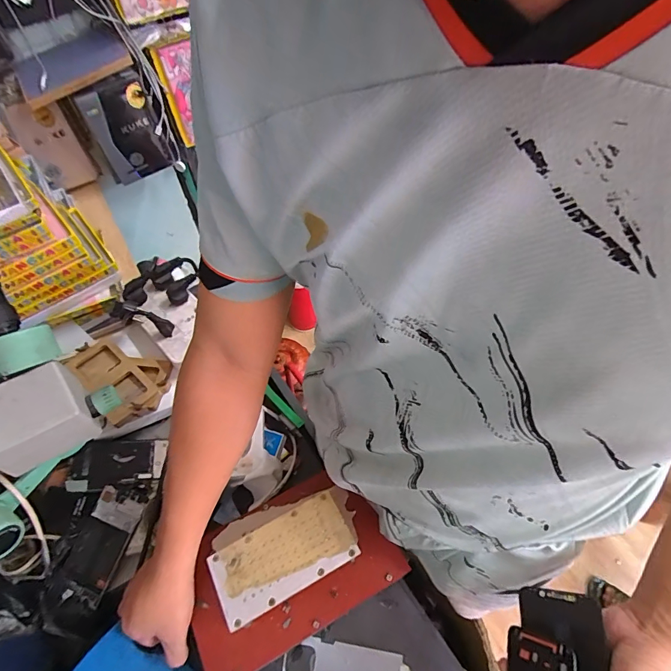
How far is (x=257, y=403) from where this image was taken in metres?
0.434

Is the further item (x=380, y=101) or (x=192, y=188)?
(x=192, y=188)

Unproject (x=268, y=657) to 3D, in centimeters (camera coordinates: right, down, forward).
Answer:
(-7.6, 36.5, 45.2)

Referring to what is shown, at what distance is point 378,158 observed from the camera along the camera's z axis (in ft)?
0.644

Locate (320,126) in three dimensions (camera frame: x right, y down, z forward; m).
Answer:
(-0.008, -0.106, 0.209)

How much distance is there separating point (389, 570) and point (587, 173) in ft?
1.593

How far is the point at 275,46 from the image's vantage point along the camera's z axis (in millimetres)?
217

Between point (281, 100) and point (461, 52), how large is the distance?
9.8cm

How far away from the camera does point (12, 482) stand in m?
0.476

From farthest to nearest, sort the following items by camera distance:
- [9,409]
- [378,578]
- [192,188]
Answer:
[192,188] → [378,578] → [9,409]

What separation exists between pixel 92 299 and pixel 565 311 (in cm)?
76.8

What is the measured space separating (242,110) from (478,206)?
147 millimetres

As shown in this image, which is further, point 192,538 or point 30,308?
point 30,308

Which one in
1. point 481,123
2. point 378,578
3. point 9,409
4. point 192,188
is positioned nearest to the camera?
point 481,123

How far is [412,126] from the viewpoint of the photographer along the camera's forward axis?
18.2cm

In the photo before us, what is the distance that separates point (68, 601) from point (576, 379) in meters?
0.652

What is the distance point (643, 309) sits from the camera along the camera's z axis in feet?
0.544

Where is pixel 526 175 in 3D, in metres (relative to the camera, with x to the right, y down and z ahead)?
(0.076, -0.064, 0.167)

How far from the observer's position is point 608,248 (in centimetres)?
16.4

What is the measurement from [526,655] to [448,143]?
434mm

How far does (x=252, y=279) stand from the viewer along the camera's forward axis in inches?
12.97

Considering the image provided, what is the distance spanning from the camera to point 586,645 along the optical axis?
0.374 metres

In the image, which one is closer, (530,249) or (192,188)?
(530,249)
